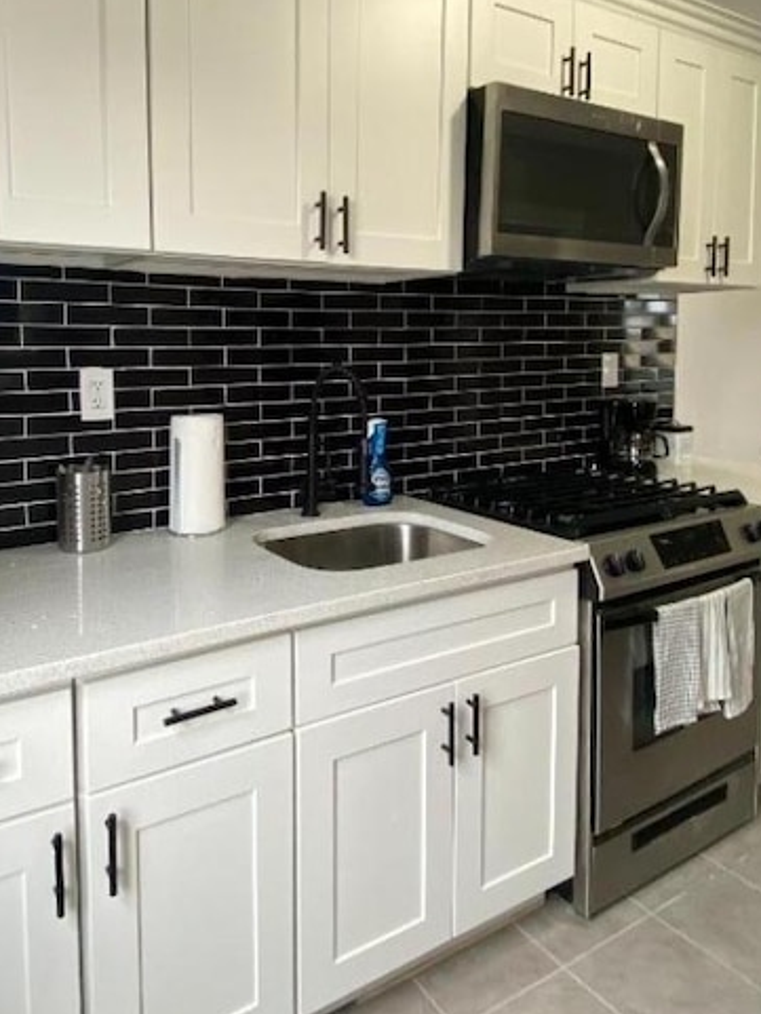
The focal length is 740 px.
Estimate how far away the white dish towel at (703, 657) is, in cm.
186.8
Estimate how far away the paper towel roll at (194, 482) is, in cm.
177.1
